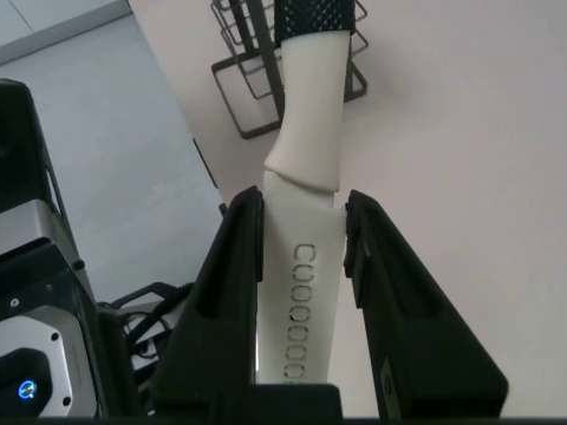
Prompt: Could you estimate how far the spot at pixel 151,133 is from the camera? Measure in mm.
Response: 1449 millimetres

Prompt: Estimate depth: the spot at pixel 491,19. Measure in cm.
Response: 41.1 centimetres

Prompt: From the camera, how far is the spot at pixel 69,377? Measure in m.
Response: 0.327 metres

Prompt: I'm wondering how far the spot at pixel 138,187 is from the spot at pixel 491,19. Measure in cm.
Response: 122.0 centimetres

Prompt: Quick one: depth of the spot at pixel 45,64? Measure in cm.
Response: 172.7 centimetres

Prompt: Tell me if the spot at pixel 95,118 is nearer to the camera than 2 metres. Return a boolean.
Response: True

